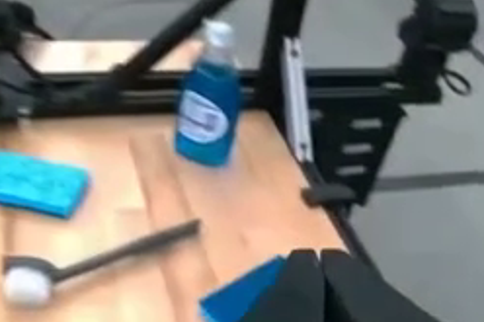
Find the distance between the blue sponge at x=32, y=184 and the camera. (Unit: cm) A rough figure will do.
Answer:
64 cm
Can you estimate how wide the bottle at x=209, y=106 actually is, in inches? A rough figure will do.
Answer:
3 in
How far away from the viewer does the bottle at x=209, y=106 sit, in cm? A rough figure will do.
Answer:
70 cm
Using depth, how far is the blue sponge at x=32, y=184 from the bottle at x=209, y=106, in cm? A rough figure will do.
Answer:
20 cm
